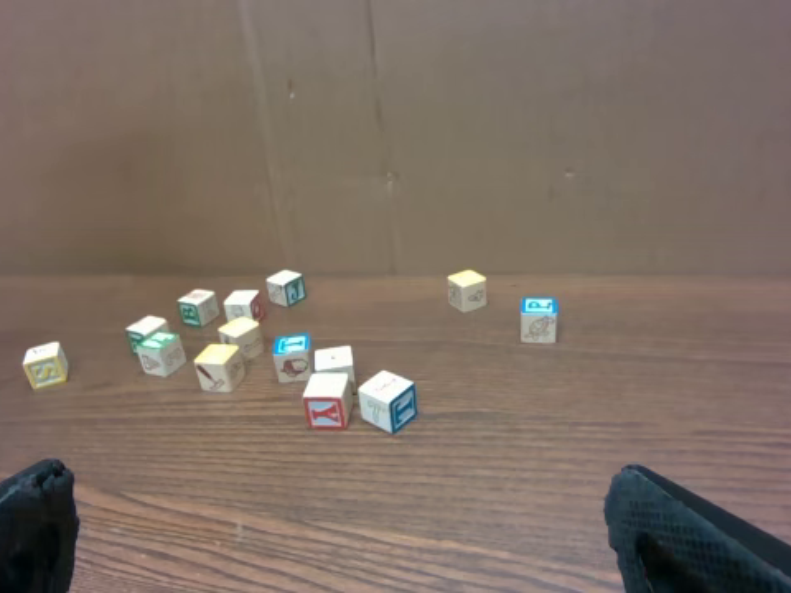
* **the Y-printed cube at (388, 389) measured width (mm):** 41
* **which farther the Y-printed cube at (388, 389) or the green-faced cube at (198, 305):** green-faced cube
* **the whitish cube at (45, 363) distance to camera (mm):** 504
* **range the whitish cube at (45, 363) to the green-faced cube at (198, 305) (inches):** 6.1
